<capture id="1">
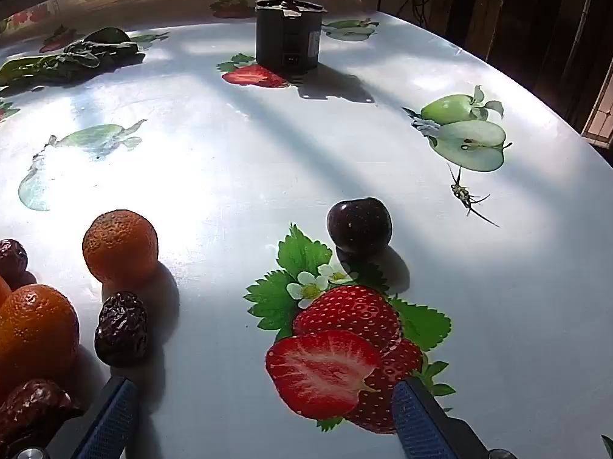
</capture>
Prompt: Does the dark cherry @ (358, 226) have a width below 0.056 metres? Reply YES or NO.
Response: YES

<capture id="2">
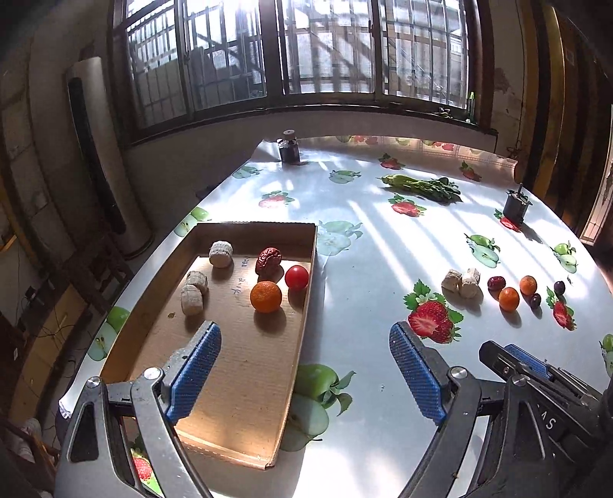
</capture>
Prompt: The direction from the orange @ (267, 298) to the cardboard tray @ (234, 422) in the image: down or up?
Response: down

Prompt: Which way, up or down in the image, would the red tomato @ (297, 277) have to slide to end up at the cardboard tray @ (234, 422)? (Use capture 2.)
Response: down

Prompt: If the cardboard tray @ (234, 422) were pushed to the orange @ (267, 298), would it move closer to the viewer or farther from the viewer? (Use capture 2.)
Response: farther

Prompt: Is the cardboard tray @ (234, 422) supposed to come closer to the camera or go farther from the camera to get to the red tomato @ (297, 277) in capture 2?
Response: farther

